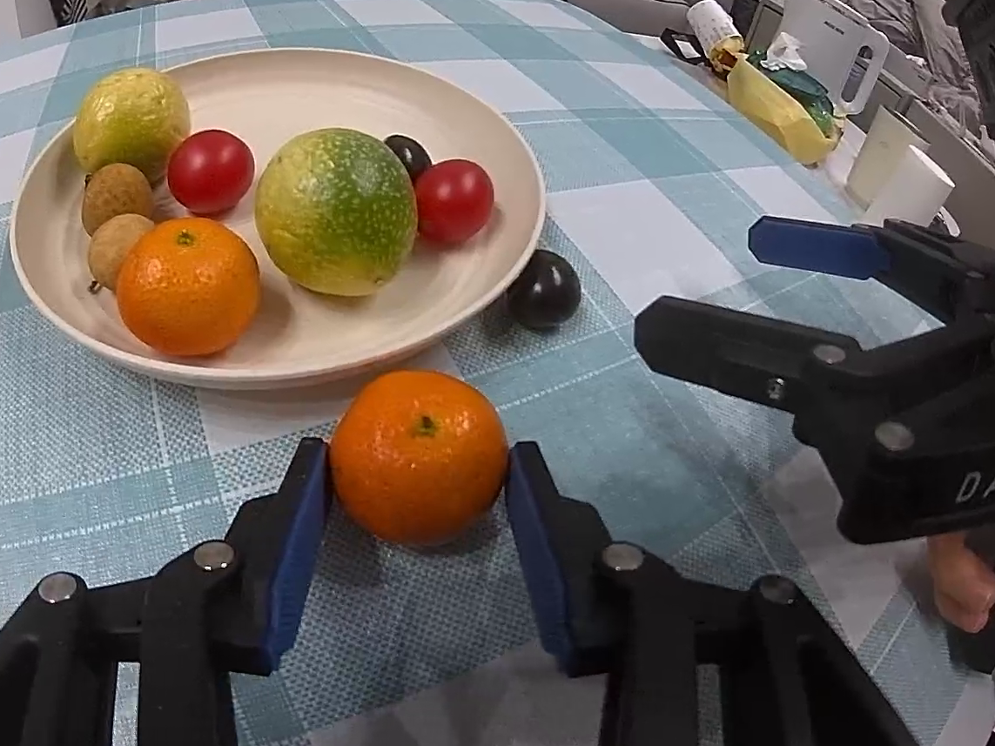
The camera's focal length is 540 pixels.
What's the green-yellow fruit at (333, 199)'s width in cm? 4.6 cm
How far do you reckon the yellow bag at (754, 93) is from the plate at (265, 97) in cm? 58.5 cm
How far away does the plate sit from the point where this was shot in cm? 24.3 cm
